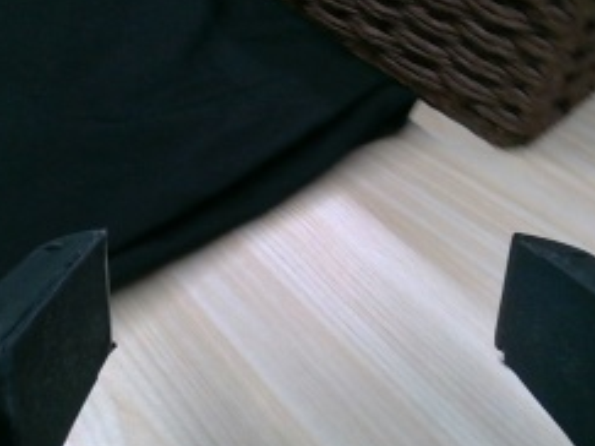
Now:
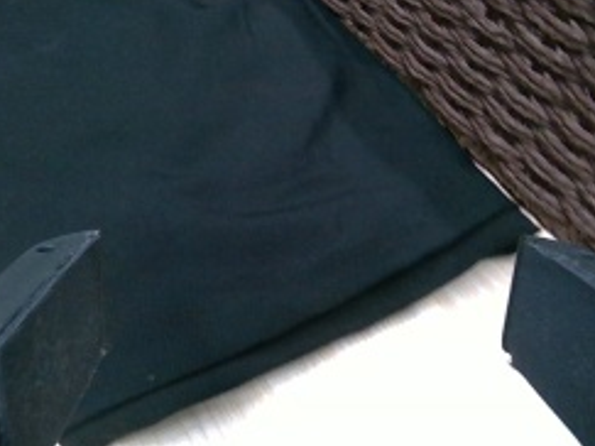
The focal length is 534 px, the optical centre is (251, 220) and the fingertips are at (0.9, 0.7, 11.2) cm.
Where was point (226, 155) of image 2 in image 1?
[107, 72]
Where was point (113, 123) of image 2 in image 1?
out of view
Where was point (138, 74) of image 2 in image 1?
[16, 17]
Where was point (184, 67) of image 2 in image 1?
[61, 4]
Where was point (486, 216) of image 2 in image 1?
[365, 90]
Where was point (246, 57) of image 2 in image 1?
out of view
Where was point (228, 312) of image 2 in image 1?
[120, 206]
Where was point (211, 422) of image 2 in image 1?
[120, 322]
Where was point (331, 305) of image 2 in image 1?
[224, 185]
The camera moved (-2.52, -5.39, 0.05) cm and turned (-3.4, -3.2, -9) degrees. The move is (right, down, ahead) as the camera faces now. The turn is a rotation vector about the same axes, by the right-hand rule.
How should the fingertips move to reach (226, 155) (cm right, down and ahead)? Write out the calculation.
Match in image 1: (107, 72)
Lens distortion: small
Without the rotation = (107, 72) rotated by (3.4, 3.2, 9) degrees = (163, 21)
Shift in y = 21 - 155 = -134 px
Pixels from centre = 21 - 220 = -199 px
Depth = (focal length * move down - pixels from centre * move ahead) / shift = (534 * (-5.39) - (-199) * 0.05) / (-134) = (-2878.26 - (-9.95)) / (-134) = -2868.31 / (-134) = 21.4 cm
Right of the camera = (x - centre x) * depth / focal length = (226 - 251) * 21.4 / 534 = -1.0 cm
Down from the camera = (y - centre y) * depth / focal length = (155 - 220) * 21.4 / 534 = -2.6 cm
From the fingertips = (right, down, depth) - fingertips = (-1.0, -2.6, 21.4) - (0.9, 0.7, 11.2) = (-1.9, -3.3, 10.2) cm
Would closing now pinch that exact spot? no
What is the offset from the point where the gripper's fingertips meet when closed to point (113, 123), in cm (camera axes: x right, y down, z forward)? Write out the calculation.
Match in image 1: out of view, so can't triangulate
Depth by eye: about 22.2 cm
Right of the camera = (x - centre x) * depth / focal length = (113 - 251) * 22.2 / 534 = -5.7 cm
Down from the camera = (y - centre y) * depth / focal length = (123 - 220) * 22.2 / 534 = -4.0 cm
From the fingertips = (right, down, depth) - fingertips = (-5.7, -4.0, 22.2) - (0.9, 0.7, 11.2) = (-6.6, -4.7, 11.0) cm
Would closing now pinch that exact spot? no
